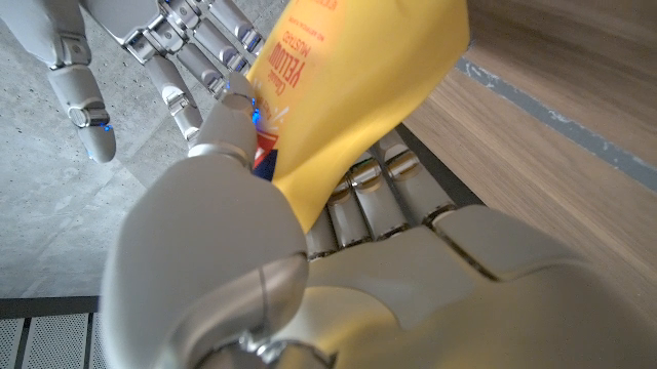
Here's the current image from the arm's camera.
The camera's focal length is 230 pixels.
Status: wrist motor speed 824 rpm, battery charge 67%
(1) How far into the scene is point (595, 254), counting from the camera? A rough figure will do.
Solution: Depth: 0.24 m.
(2) Give me the depth of the bottle at (359, 82). A rough figure will do.
Solution: Its depth is about 0.08 m.
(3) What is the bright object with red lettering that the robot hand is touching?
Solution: It is a yellow mustard container.
(4) closest to cam between point (476, 25) and point (559, 30)?
Solution: That's point (559, 30).
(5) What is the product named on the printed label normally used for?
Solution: It is normally used as a condiment to flavour foods such as hot dogs and sandwiches.
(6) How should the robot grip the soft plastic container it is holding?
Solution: It should hold it firmly but gently, without squeezing hard enough to force out the contents.
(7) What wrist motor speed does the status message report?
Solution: 824 rpm
